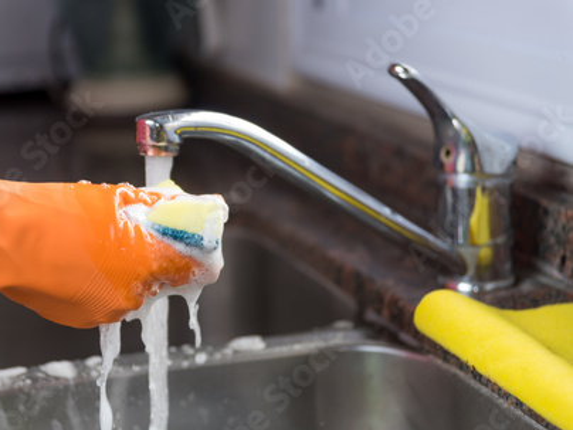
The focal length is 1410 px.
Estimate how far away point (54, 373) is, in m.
0.926
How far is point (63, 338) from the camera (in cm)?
119.6
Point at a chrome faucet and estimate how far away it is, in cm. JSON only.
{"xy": [457, 163], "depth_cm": 93.6}
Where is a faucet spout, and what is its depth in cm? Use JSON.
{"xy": [290, 168], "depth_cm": 88.5}
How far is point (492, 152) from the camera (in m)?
0.930
